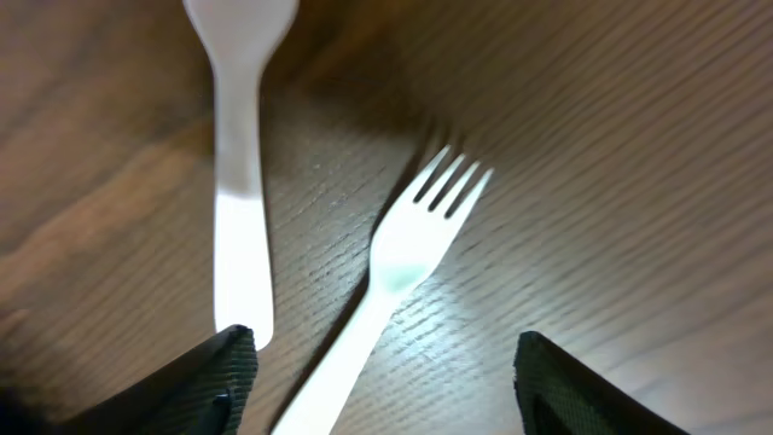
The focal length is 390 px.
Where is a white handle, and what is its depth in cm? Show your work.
Position in the image: (309, 416)
Edges: (323, 358), (356, 380)
Apparent size = sqrt((356 - 323)^2 + (380 - 358)^2) = 40 px
True size ≈ 1.7 cm
Depth = focal length * true size / apparent size = 390 * 1.7 / 40 = 16.6 cm
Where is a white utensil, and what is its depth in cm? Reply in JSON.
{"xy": [243, 25], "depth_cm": 12.0}
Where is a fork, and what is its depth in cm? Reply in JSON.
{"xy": [417, 230], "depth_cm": 14.3}
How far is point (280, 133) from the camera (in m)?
0.13
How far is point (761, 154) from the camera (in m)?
0.13
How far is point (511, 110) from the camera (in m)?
0.13
